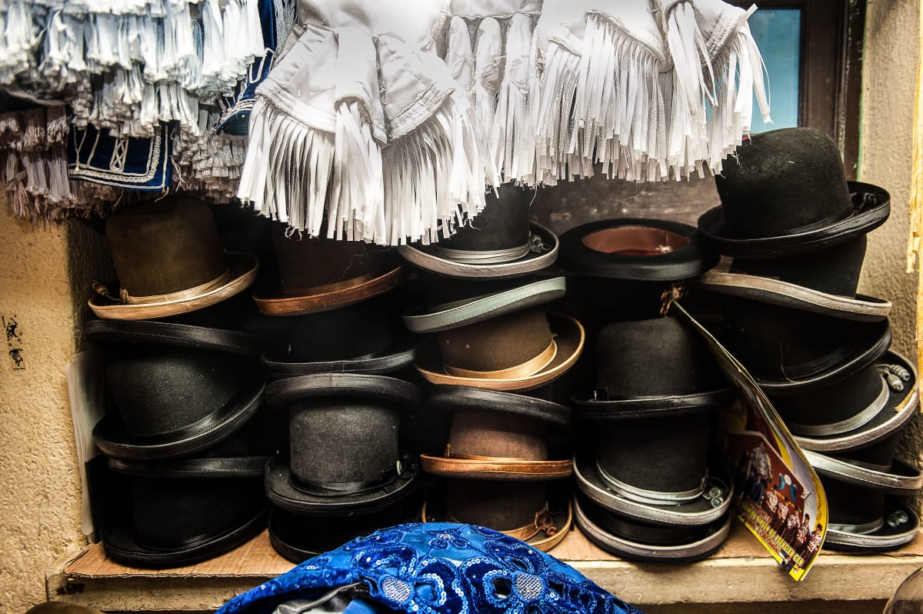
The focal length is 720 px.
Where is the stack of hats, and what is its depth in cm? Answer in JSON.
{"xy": [177, 391], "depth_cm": 104.9}
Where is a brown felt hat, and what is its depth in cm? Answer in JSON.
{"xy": [169, 260], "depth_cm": 103.8}
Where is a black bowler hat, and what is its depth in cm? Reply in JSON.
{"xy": [804, 282], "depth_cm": 105.8}
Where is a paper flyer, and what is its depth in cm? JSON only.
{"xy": [767, 469], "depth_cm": 110.8}
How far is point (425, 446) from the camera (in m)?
1.183
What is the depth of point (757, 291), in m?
1.059
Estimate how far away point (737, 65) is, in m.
0.923
